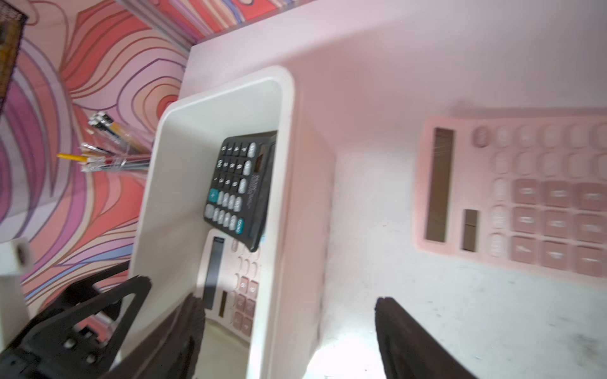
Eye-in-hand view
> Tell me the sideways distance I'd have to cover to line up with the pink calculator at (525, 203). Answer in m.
Right: 0.188 m
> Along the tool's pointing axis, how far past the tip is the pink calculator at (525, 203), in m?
0.088 m
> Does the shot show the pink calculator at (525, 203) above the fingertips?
Yes
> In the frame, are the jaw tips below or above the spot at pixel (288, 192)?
Below
